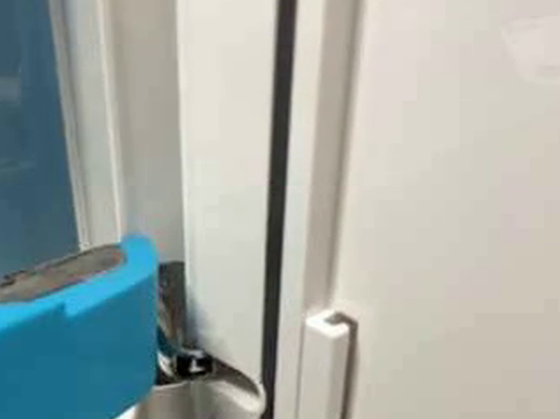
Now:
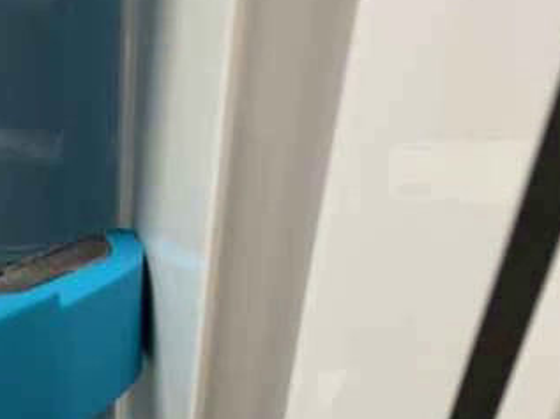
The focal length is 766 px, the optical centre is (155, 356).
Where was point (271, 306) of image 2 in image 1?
[157, 86]
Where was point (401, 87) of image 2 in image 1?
out of view
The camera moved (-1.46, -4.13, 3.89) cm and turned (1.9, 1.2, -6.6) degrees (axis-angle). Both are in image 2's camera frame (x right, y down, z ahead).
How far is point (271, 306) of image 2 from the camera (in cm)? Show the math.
Match in image 1: (157, 86)
Lens distortion: small
Without the rotation = (157, 86) rotated by (-1.9, -1.2, 6.6) degrees = (170, 115)
Shift in y = 115 - 306 = -191 px
Pixels from centre = 115 - 356 = -241 px
Depth = (focal length · move down - pixels from centre · move ahead) / shift = (766 · (-4.13) - (-241) · 3.89) / (-191) = (-3163.58 - (-937.49)) / (-191) = -2226.09 / (-191) = 11.7 cm
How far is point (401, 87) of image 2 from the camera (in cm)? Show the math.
Match in image 1: out of view, so can't triangulate
Estimated depth ≈ 8.9 cm
